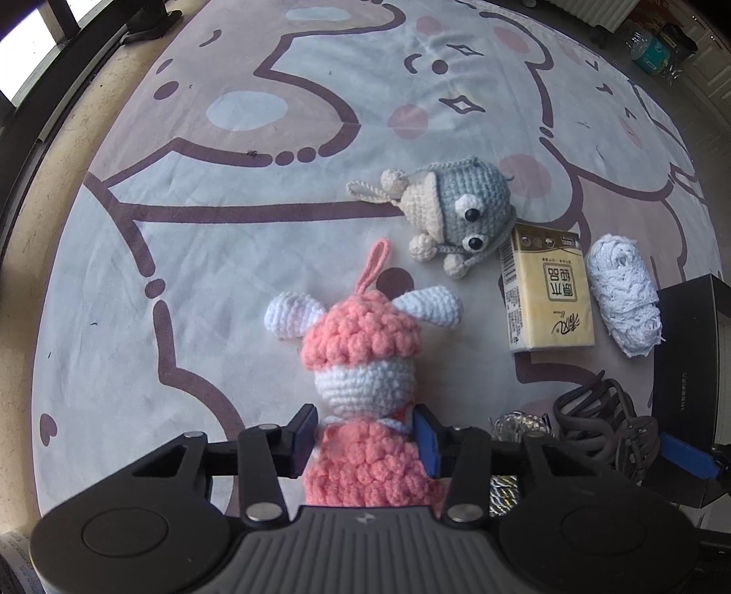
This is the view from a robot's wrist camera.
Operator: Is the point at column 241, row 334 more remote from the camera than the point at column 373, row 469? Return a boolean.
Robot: True
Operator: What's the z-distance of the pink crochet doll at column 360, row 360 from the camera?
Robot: About 11.6 centimetres.
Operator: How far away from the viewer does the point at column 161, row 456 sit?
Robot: About 6.8 centimetres.
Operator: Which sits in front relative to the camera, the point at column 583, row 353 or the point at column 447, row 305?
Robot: The point at column 447, row 305.
